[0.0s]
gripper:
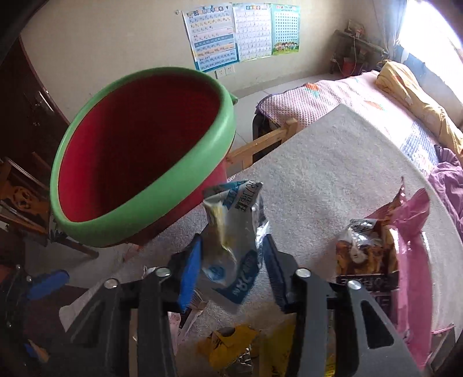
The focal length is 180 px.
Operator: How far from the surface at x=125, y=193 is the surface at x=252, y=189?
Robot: 256 mm
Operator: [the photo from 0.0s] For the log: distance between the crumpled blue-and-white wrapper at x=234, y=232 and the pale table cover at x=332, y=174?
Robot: 118 mm
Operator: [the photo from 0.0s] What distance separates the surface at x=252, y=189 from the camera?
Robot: 101 mm
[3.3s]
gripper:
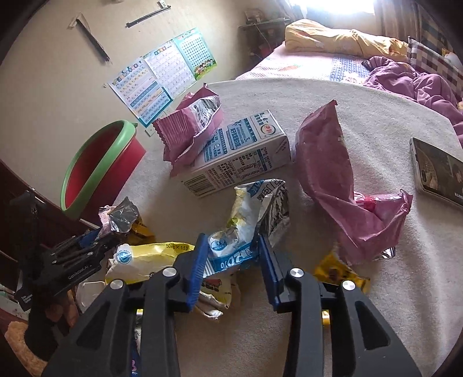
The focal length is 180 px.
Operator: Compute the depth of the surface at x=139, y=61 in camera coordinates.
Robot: 1026 mm
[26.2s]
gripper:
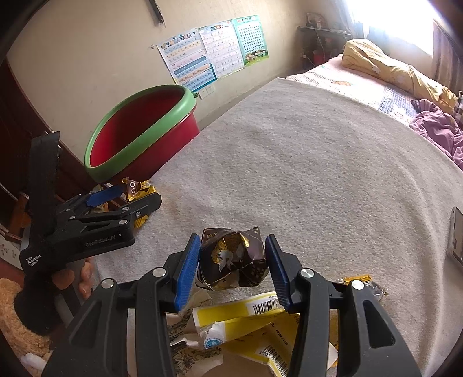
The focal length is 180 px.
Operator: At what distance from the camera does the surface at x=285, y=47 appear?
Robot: 1569 mm
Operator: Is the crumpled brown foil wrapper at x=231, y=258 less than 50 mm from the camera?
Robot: Nope
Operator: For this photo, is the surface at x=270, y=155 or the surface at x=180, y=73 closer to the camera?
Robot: The surface at x=270, y=155
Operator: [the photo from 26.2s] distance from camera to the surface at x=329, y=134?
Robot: 197 mm
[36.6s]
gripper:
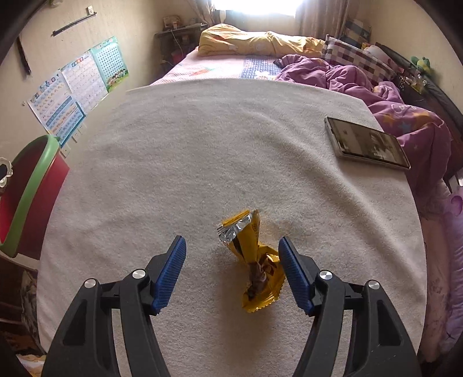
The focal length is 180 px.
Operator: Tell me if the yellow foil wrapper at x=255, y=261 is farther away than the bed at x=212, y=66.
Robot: Nope
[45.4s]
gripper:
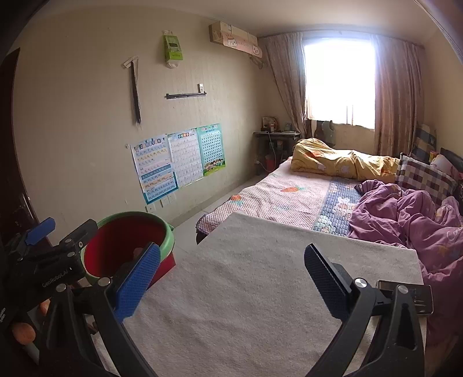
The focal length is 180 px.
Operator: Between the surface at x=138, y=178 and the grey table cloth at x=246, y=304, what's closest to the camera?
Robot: The grey table cloth at x=246, y=304
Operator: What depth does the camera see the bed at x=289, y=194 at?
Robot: 1244 mm
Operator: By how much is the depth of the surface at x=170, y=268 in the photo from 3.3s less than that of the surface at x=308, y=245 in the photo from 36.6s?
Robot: 63 mm
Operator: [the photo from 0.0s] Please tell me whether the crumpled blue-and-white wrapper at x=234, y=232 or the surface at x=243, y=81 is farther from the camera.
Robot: The surface at x=243, y=81
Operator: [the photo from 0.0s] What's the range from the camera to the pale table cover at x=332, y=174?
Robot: 153 mm
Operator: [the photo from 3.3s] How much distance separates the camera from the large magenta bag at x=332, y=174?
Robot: 113 mm
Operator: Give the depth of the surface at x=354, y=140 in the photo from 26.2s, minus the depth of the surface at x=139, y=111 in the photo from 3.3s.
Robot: -1065 mm
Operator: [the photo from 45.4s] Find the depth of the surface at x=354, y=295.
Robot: 56 mm
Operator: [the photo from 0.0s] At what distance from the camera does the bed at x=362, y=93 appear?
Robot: 754 mm
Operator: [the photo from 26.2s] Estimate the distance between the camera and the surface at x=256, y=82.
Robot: 1697 mm
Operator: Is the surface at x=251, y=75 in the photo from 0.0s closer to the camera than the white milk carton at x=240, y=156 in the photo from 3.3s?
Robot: Nope
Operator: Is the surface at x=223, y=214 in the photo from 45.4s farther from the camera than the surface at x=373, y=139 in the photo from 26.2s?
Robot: Yep
